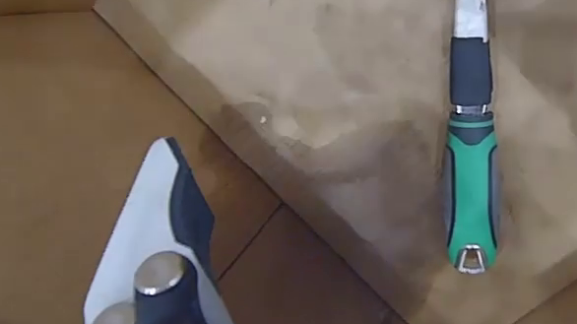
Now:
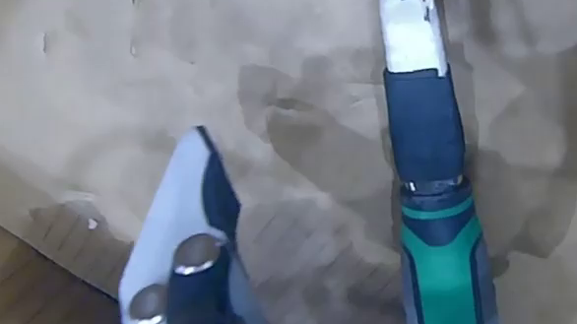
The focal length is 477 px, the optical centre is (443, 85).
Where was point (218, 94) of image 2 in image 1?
[318, 80]
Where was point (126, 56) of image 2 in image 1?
[262, 52]
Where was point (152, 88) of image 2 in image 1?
[275, 74]
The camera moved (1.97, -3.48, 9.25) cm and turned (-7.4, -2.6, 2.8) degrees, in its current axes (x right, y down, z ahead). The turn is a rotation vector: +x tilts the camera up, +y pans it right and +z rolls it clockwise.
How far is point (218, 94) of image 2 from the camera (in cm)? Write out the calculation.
Same point in image 1: (318, 80)
Lens distortion: small
With the camera's turn undone = (318, 80) rotated by (7.4, 2.6, -2.8) degrees = (338, 24)
Parallax in x = 338 - 218 = 120 px
Pixels from centre = 338 - 443 = -105 px
Depth = (focal length * move right - pixels from centre * move ahead) / parallax = (477 * 1.97 - (-105) * 9.25) / 120 = (939.69 - (-971.25)) / 120 = 1910.94 / 120 = 15.9 cm
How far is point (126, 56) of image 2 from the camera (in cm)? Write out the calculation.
Same point in image 1: (262, 52)
Lens distortion: small
With the camera's turn undone = (262, 52) rotated by (7.4, 2.6, -2.8) degrees = (281, -1)
Parallax in x = 281 - 126 = 155 px
Pixels from centre = 281 - 443 = -162 px
Depth = (focal length * move right - pixels from centre * move ahead) / parallax = (477 * 1.97 - (-162) * 9.25) / 155 = (939.69 - (-1498.5)) / 155 = 2438.19 / 155 = 15.7 cm
